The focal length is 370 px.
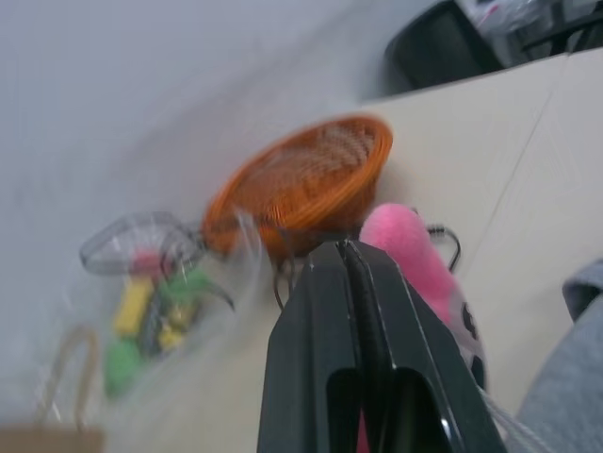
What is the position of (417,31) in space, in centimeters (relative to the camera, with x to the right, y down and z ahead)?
(27.4, -46.2, 86.9)

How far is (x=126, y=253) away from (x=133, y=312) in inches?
3.21

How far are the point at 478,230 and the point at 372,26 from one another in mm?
631

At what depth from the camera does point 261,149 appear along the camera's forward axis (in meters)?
0.620

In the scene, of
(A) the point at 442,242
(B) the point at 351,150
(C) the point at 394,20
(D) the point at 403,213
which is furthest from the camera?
(C) the point at 394,20

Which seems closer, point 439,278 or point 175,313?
point 439,278

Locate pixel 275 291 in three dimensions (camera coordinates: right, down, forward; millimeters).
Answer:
(-29, 71, 422)

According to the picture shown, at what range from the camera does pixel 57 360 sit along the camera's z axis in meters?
0.431

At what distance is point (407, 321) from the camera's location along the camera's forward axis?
6.4 centimetres

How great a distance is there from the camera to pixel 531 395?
20.1cm

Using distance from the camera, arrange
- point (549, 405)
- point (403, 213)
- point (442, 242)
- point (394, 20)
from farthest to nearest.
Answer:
point (394, 20) > point (442, 242) > point (549, 405) > point (403, 213)

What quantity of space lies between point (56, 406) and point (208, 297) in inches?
8.04

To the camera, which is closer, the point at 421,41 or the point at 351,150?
the point at 351,150

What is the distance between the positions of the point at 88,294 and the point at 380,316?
19.58 inches

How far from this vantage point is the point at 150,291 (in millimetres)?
452

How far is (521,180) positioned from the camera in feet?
1.367

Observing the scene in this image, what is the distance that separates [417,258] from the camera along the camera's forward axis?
0.393 feet

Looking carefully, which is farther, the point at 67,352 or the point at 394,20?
the point at 394,20

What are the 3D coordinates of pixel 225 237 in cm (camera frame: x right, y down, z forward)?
(-9.3, 1.1, 46.0)

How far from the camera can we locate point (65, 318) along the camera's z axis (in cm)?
45.3

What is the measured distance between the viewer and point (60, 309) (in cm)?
45.9

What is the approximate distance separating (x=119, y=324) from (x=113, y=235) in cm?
12.3

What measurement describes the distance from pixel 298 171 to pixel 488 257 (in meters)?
0.343
